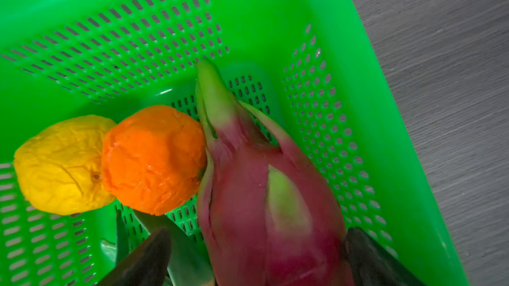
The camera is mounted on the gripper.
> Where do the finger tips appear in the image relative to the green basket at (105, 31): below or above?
In the image, the finger tips are below the green basket at (105, 31).
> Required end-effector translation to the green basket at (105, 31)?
10cm to the left, 8cm up and 7cm forward, relative to the hand.
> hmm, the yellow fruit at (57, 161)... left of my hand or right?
The answer is left.
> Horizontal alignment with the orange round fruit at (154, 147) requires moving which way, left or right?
Left for the orange round fruit at (154, 147).
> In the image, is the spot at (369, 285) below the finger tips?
Yes.
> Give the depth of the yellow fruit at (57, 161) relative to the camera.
Around 13cm.
